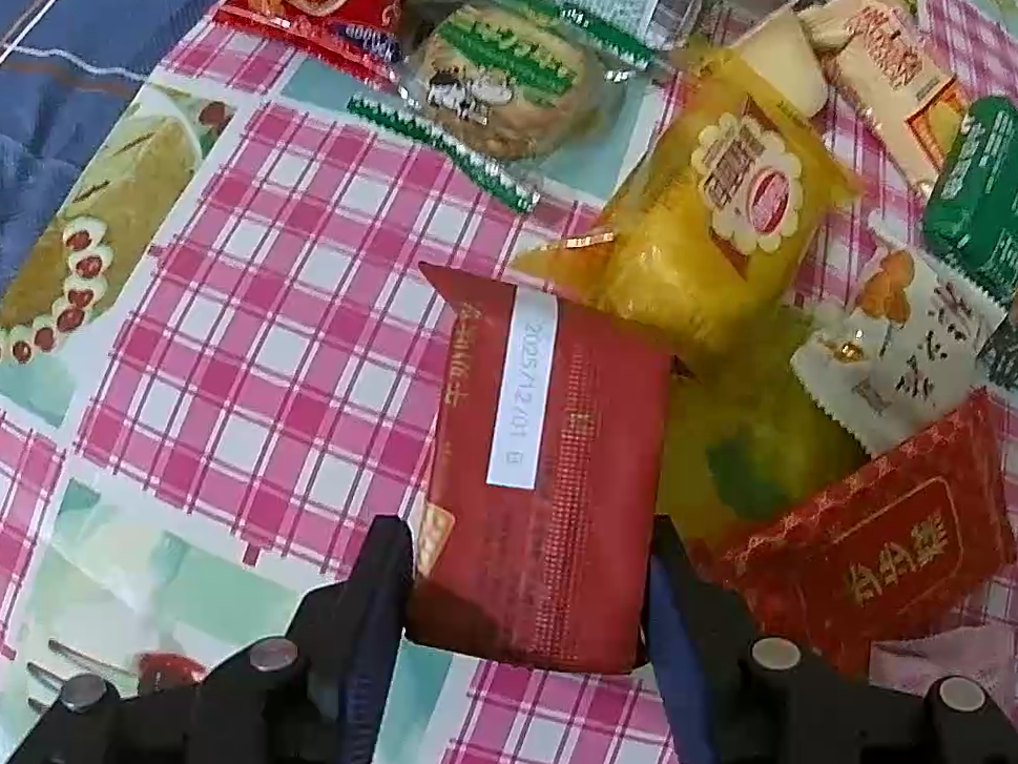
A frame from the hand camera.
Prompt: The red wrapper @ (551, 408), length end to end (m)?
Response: roughly 0.063 m

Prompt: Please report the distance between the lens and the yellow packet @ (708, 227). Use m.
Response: roughly 0.147 m

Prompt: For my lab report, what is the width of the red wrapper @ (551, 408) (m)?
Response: roughly 0.038 m

